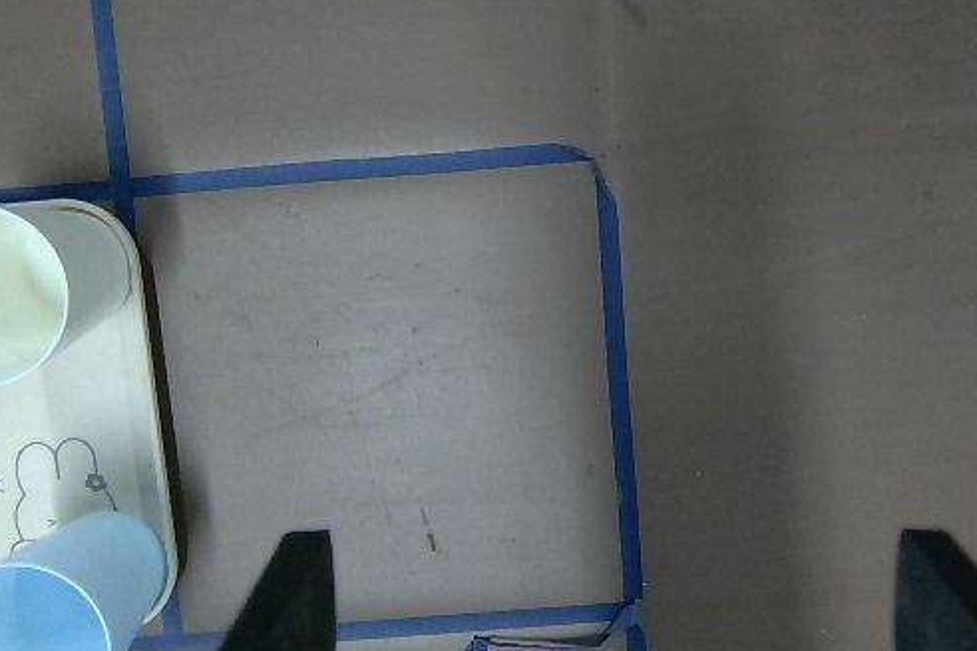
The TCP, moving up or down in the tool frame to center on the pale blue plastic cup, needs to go 7 inches down.
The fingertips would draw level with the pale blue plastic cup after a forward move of 11 inches.
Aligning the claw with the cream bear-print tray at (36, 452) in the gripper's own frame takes 11 inches left and 4 inches down.
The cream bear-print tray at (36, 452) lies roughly 17 inches from the fingertips.
